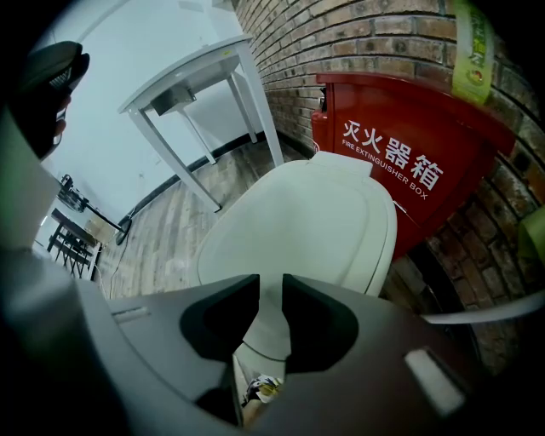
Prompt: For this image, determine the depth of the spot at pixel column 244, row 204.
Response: About 161 mm.

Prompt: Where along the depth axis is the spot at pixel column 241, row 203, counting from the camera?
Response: About 163 mm.

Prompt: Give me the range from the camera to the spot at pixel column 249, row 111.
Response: About 1021 mm.

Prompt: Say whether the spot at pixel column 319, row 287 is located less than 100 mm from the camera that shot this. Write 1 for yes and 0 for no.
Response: 1

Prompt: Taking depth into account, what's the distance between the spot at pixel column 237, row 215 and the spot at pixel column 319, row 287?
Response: About 119 mm.

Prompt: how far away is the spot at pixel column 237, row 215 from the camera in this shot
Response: About 156 mm.

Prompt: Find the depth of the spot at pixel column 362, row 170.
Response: About 168 mm.

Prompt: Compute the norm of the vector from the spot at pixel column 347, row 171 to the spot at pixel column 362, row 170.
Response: About 27 mm.

